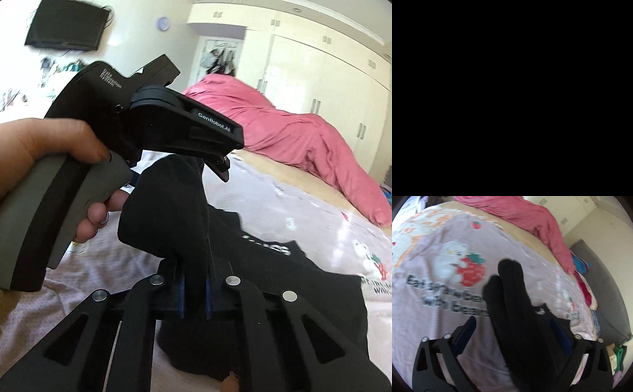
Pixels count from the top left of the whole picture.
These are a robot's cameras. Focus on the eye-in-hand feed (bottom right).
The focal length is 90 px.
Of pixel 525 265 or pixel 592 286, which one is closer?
pixel 525 265

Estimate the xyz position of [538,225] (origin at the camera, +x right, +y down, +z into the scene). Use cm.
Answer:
(28.8, -73.2, 80.1)

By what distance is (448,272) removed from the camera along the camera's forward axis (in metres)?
0.17

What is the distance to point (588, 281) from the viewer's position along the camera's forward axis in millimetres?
1165

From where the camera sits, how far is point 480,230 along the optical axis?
32.6 centimetres

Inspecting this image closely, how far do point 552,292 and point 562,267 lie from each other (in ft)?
2.01

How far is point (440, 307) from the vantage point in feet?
0.44

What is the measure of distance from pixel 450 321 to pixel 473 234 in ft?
1.05

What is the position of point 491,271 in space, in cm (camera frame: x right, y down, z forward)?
(-5.9, -6.0, 26.1)

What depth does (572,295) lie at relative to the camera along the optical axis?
23.37 inches

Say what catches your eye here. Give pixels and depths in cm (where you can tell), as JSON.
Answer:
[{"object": "pink duvet", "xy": [527, 215], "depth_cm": 68.6}, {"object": "grey sofa", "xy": [606, 292]}, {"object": "small black garment", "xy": [517, 316]}, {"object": "lilac strawberry-print blanket", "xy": [437, 301], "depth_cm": 13.3}]

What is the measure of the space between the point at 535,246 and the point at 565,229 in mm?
2360

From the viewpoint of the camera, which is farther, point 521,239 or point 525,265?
point 521,239

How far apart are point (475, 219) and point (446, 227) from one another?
181mm

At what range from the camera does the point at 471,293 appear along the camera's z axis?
0.641ft

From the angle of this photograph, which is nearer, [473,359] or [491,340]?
[473,359]

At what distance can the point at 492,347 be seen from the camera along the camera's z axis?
16.4 cm

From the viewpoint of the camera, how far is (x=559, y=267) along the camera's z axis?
77.2 cm
